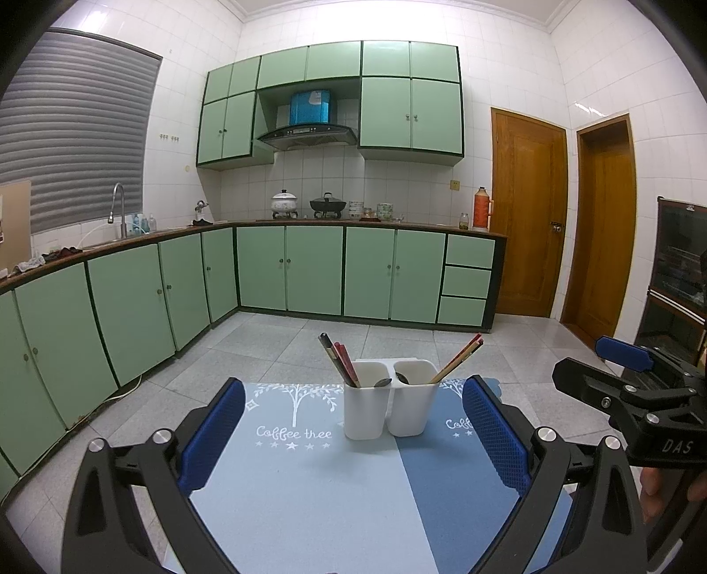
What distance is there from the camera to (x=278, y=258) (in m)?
2.077

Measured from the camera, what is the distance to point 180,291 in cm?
147.3

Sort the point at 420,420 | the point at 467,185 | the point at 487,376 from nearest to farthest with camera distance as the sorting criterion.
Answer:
the point at 420,420 → the point at 487,376 → the point at 467,185

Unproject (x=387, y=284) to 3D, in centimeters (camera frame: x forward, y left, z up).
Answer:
(200.2, -25.0, 11.7)

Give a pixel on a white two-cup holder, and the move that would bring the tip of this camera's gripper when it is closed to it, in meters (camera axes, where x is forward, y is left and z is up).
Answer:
(389,404), offset (0.275, -0.056, -0.131)

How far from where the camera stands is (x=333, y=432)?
1.416 ft

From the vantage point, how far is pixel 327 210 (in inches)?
84.24

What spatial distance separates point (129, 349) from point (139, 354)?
0.256 ft

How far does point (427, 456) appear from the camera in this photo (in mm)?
379

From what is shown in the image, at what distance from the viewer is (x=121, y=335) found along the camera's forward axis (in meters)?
1.017

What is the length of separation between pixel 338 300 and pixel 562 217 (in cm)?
238.5

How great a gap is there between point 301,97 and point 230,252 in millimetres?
1485

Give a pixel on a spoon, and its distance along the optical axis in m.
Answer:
(383, 382), 0.374 m

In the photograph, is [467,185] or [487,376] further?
[467,185]

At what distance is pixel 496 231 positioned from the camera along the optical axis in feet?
7.351

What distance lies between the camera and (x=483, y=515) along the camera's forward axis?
0.837 feet

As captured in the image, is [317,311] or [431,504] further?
[317,311]

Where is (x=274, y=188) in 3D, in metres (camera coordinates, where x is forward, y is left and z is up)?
(2.425, 0.784, 1.101)

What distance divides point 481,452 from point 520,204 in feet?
8.200

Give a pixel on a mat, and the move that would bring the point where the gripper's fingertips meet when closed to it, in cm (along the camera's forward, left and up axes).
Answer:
[309,499], offset (16.6, 6.2, -23.9)
